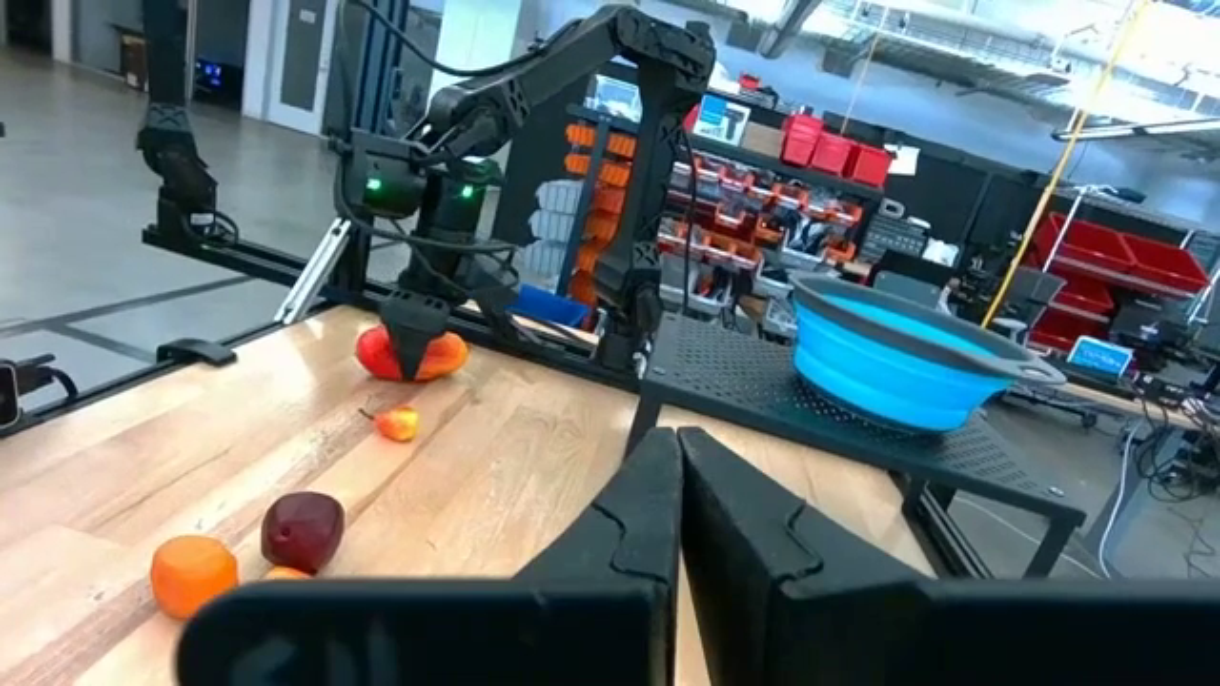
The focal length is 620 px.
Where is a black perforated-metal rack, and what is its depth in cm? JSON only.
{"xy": [721, 374], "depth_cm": 52.2}
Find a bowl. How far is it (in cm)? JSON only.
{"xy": [900, 361], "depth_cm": 46.6}
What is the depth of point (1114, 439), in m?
4.43
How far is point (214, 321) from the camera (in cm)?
290.3
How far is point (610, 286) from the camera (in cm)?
74.5
